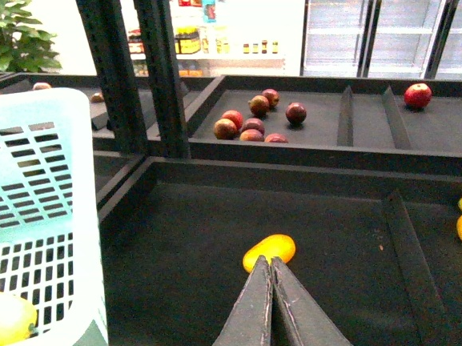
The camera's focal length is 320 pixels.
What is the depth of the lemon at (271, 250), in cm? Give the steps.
Actual size ≈ 11.0 cm
Edge pixels: (243, 257), (295, 245)
Size in the image = √((295 − 243)² + (257 − 245)²) = 53 px
Depth = focal length × actual size ÷ size in the image = 320 × 11.0 ÷ 53 = 66.4 cm
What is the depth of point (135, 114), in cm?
90.0
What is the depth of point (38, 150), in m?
0.377
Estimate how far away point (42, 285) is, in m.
0.397
